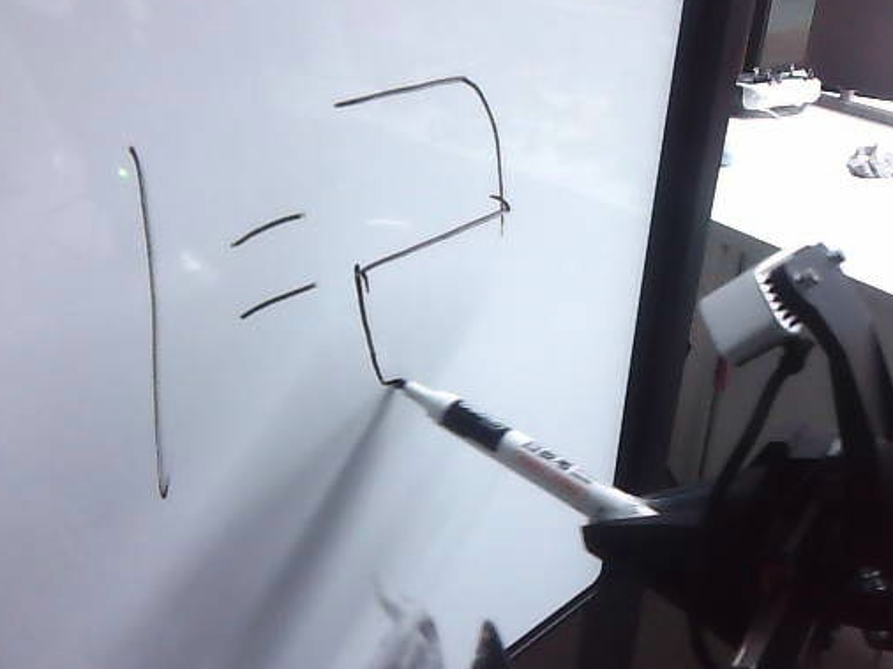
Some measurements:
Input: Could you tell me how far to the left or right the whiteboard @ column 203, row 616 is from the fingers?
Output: left 0.125m
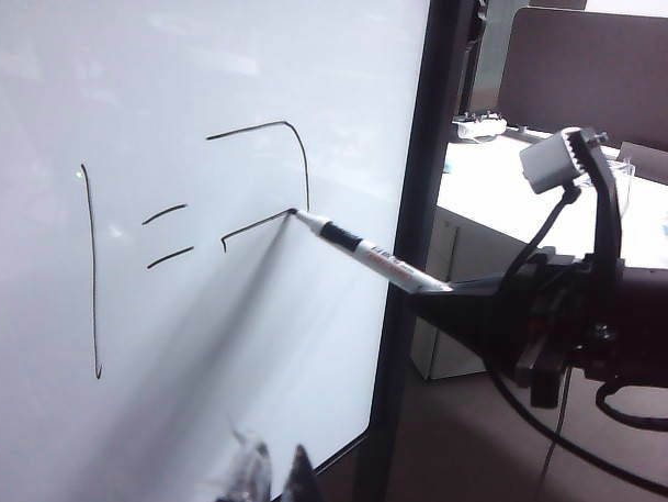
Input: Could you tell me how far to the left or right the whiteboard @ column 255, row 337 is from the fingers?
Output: left 0.047m
